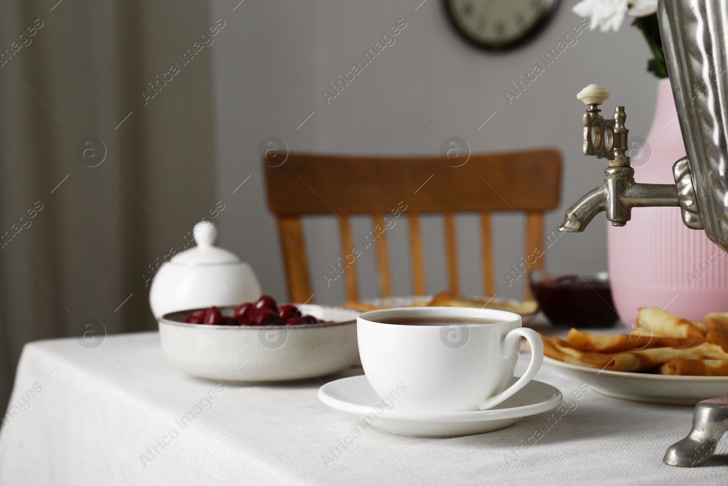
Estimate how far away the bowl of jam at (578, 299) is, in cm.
172.6
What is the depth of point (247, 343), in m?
1.47
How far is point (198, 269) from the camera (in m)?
1.65
